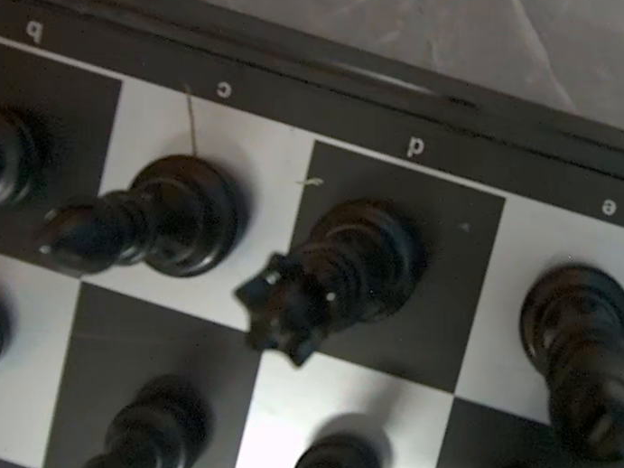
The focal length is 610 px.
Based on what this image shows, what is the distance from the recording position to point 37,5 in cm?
12.7

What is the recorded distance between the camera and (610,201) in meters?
0.096

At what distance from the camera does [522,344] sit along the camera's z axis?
102 mm

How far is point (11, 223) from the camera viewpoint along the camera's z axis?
133 mm

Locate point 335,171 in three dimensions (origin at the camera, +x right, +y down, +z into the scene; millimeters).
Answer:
(5, -11, 112)

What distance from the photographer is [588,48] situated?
0.368 feet

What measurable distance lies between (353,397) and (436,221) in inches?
1.34

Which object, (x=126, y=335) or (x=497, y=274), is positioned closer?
(x=497, y=274)

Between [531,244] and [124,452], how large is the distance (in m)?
0.075

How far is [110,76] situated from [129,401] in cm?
5.6

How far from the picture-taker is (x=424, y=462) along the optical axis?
0.113m

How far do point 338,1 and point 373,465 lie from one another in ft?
0.281

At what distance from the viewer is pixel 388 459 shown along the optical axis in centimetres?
11.5

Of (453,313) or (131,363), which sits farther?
(131,363)

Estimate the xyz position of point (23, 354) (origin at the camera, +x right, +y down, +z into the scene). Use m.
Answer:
(-0.050, 0.020, 0.136)

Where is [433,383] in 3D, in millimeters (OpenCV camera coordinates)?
(22, 25, 110)

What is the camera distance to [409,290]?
0.345 feet

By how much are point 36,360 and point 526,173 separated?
0.096 meters

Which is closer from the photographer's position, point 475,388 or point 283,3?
point 475,388

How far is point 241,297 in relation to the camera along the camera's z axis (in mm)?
77
